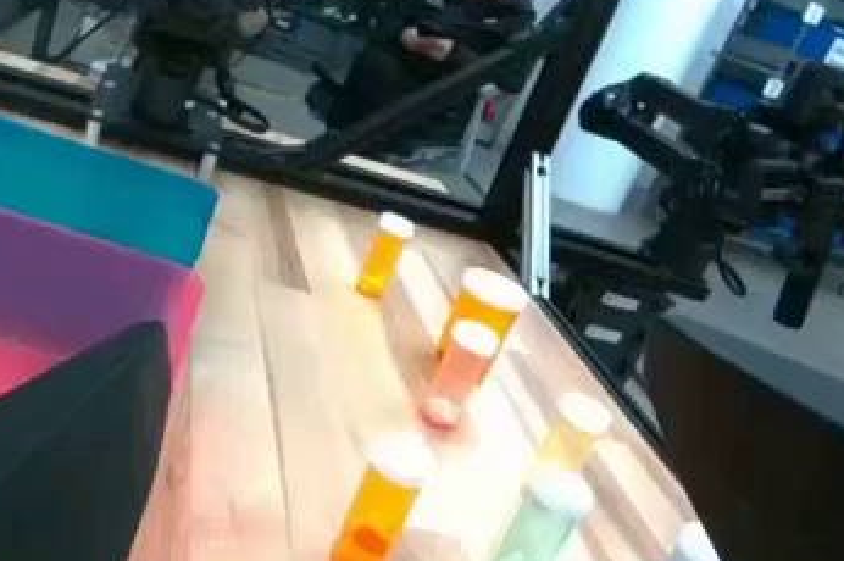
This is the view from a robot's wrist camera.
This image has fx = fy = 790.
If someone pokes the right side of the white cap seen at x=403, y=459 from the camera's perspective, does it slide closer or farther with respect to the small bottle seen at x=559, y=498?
farther
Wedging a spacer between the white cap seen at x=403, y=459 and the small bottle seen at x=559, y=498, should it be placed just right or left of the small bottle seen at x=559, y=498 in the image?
left
